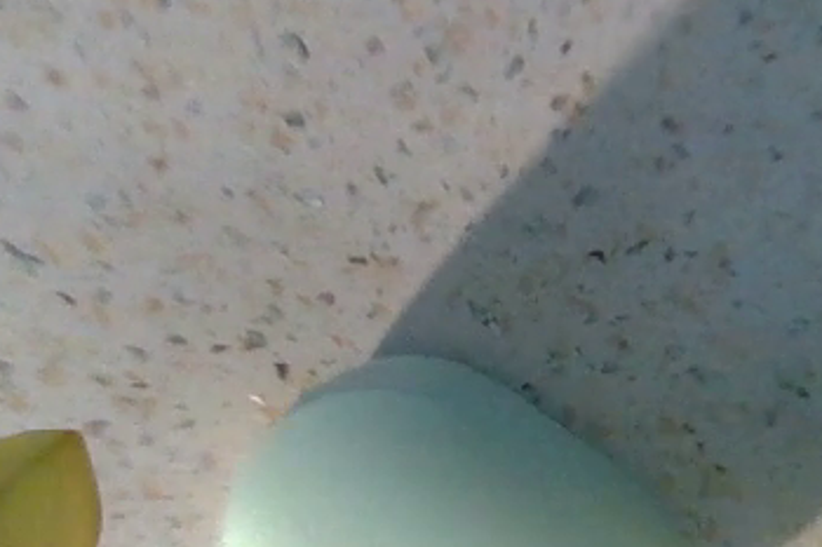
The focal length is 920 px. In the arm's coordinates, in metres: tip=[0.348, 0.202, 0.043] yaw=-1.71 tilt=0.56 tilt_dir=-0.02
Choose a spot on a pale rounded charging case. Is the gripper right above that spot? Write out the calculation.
Pale rounded charging case: at (461, 541)
Going straight down, the gripper lands at: (494, 461)
Offset right in the picture ≈ -0.003 m
Offset up in the picture ≈ -0.006 m
Picture right, in the arm's axes = (cos(yaw), sin(yaw)) = (cos(-1.71), sin(-1.71)) = (-0.139, -0.990)
Picture up, in the arm's axes = (-sin(yaw), cos(yaw)) = (0.990, -0.139)
Move = offset right × picture right + offset up × picture up = -0.003 × (-0.139, -0.990) + (-0.006) × (0.990, -0.139) = (-0.006, 0.004) m
New position = tip + move = (0.348, 0.202) + (-0.006, 0.004) = (0.342, 0.206) m
Distance to move = √((-0.006)² + 0.004²) = 0.007 m
Lined up (within 0.02 m)? 0.007 < 0.02, so yes
